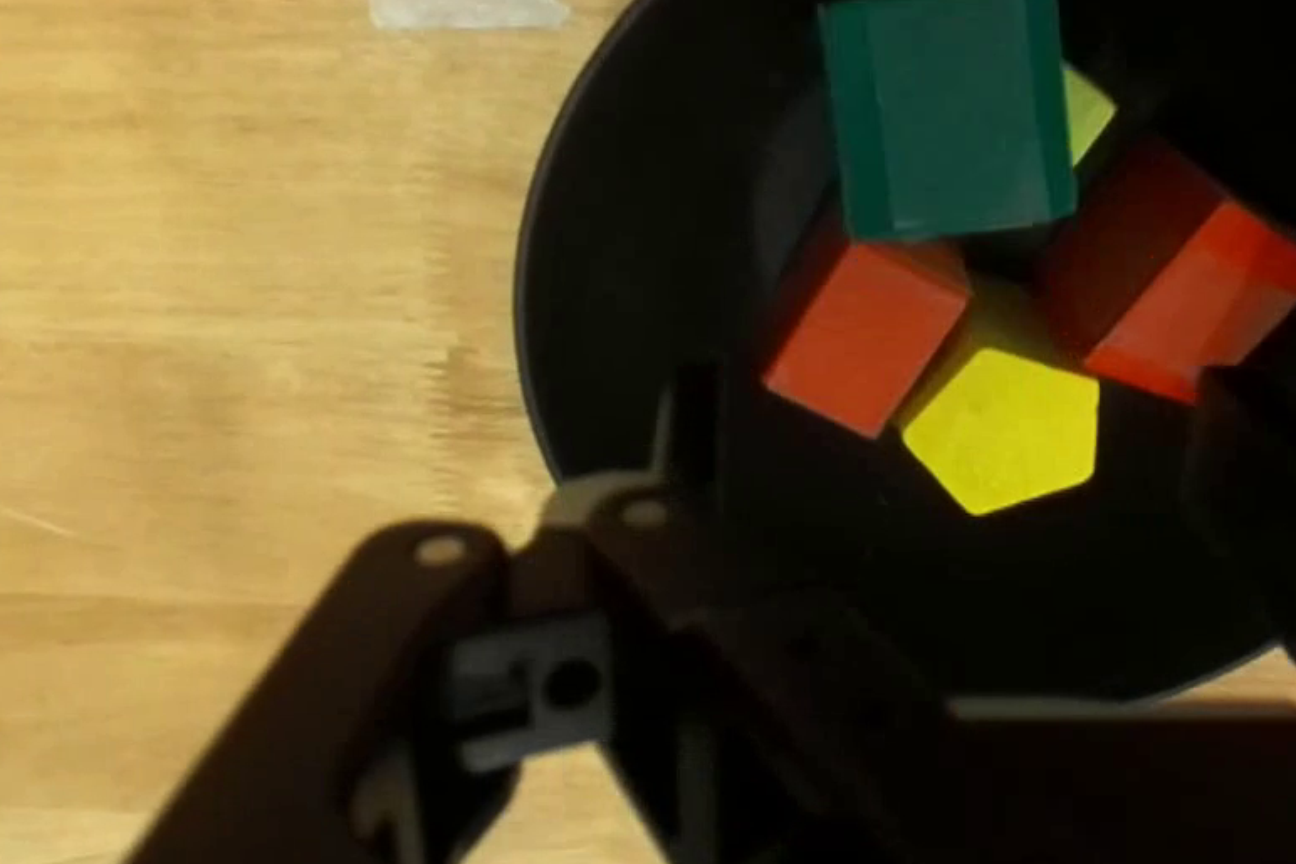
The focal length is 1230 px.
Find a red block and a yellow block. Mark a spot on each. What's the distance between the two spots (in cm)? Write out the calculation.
Red block: pixel (1172, 277), depth ≈ 22.9 cm
Yellow block: pixel (999, 415), depth ≈ 24.3 cm
Offset in the image plane ≈ 4.0 cm
Depth offset = 24.3 - 22.9 = 1.4 cm
Distance = √(offset in the image plane² + depth offset²) = √(4.0² + 1.4²) = 4.2 cm
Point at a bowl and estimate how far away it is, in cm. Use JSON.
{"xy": [1268, 34], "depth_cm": 22.4}
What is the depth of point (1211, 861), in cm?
8.1
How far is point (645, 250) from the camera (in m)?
0.246
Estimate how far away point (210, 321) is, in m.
0.287
